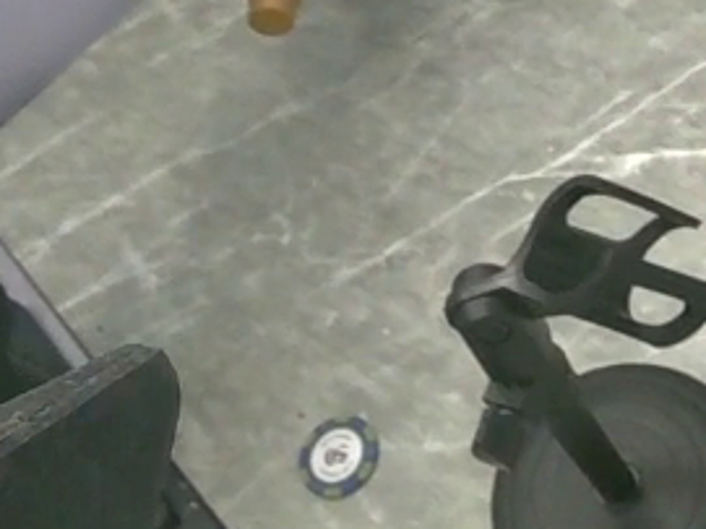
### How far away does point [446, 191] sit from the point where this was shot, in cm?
59.5 cm.

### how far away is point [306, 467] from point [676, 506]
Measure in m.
0.184 m.

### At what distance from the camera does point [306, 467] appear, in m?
0.546 m.

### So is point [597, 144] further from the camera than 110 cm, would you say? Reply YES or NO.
NO.

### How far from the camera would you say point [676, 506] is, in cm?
43.8 cm.

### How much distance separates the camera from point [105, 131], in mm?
747 mm.

